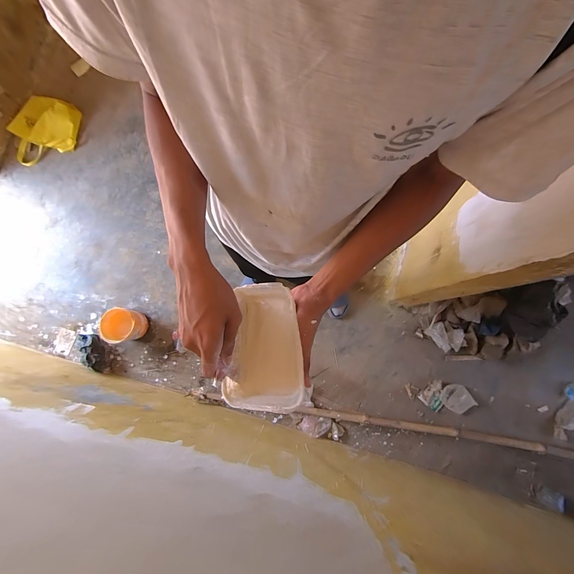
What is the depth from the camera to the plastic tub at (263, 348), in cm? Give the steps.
Opposite edges: (263, 283), (263, 411)
True size parallel to the image plane: about 18.2 cm
Apparent size = 411 - 283 = 128 px
Focal length: about 290 px
Distance from the camera = focal length * true size / apparent size = 290 * 18.2 / 128 = 41.2 cm
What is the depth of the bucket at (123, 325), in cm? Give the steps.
Opposite edges: (98, 325), (149, 325)
True size parallel to the image plane: about 24.7 cm
Apparent size = 149 - 98 = 51 px
Distance from the camera = focal length * true size / apparent size = 290 * 24.7 / 51 = 140.5 cm
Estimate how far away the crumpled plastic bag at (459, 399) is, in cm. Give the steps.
Opposite edges: (446, 385), (466, 412)
True size parallel to the image plane: about 16.3 cm
Apparent size = sqrt((466 - 446)^2 + (412 - 385)^2) = 34 px
Distance from the camera = focal length * true size / apparent size = 290 * 16.3 / 34 = 139.0 cm
